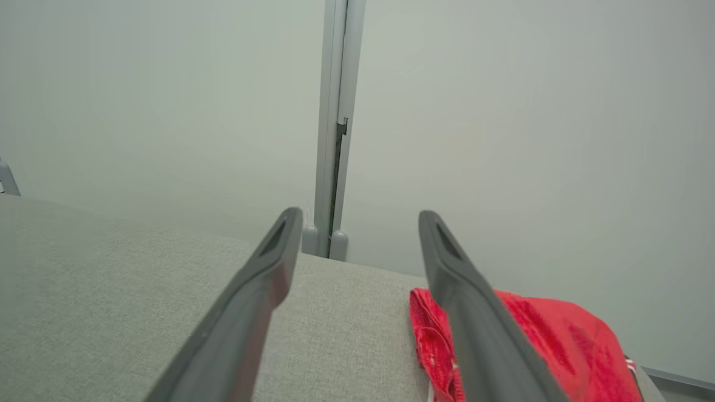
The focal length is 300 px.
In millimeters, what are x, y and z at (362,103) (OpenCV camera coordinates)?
(10, -190, 579)

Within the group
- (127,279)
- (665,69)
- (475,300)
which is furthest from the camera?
(665,69)

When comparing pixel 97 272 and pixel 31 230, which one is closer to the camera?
pixel 97 272

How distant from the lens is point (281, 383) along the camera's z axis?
24.6cm

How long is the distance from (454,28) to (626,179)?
427 mm

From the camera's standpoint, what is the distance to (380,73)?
0.550 metres

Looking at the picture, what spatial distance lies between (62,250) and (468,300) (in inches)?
19.33

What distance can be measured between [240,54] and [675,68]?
0.765 m

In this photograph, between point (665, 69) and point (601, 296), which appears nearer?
point (665, 69)

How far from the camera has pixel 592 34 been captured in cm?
45.9

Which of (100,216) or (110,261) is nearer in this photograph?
(110,261)

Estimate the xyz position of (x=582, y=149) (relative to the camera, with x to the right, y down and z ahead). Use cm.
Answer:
(41.5, -9.5, 53.2)

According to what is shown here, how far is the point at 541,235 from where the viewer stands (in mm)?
615

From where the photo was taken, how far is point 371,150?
2.012ft

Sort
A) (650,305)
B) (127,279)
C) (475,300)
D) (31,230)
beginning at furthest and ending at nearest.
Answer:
(650,305) > (31,230) > (127,279) > (475,300)

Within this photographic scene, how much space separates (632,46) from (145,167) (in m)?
1.028

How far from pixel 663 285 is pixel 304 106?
2.794ft

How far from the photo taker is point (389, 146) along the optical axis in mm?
602

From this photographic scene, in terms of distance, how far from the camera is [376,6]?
0.507 m

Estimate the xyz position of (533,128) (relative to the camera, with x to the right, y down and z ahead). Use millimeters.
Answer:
(322, -134, 535)

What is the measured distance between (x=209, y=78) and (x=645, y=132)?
834 millimetres

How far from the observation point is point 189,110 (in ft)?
2.146

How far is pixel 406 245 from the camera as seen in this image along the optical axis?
0.691 meters
